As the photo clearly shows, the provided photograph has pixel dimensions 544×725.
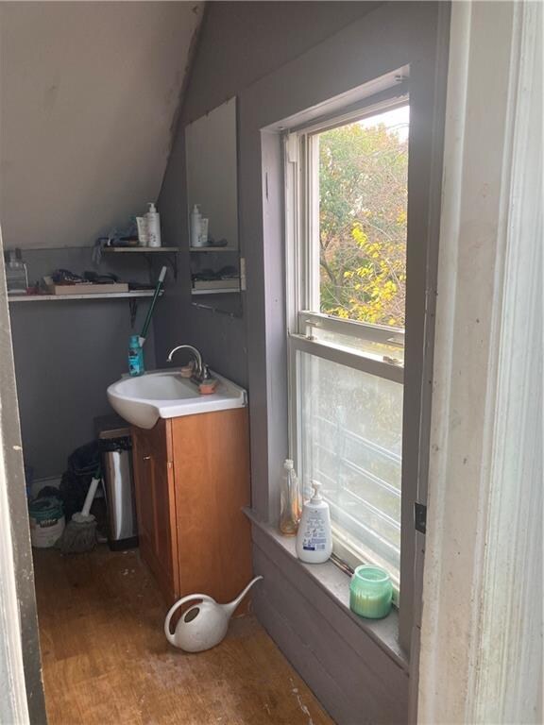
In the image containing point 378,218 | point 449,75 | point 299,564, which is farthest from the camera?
point 299,564

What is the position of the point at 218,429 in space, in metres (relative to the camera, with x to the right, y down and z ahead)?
(-0.19, 0.24, 2.15)

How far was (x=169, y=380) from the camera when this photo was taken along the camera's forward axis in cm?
255

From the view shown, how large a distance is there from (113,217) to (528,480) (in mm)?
2586

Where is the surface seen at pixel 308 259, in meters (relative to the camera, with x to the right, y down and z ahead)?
(0.11, -0.33, 1.88)

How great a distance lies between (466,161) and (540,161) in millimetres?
97

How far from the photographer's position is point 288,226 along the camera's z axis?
1.91m

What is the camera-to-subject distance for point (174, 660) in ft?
6.73

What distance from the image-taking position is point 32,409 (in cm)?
320

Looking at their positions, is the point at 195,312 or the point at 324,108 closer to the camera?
the point at 324,108

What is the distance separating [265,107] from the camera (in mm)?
1793

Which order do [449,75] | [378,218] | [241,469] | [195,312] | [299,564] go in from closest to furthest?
[449,75] → [378,218] → [299,564] → [241,469] → [195,312]

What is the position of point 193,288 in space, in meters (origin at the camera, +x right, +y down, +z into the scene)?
(-0.35, -0.33, 2.63)

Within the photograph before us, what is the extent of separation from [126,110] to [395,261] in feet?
5.04

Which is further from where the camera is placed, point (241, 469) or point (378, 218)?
point (241, 469)

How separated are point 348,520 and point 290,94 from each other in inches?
49.6

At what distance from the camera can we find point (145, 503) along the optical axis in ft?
8.23

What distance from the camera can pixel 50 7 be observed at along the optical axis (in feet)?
6.52

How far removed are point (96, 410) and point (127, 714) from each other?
5.96 ft

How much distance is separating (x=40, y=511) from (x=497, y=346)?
257 cm

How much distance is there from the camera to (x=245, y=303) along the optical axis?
6.93ft

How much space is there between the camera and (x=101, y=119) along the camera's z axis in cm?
245

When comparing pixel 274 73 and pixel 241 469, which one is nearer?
pixel 274 73
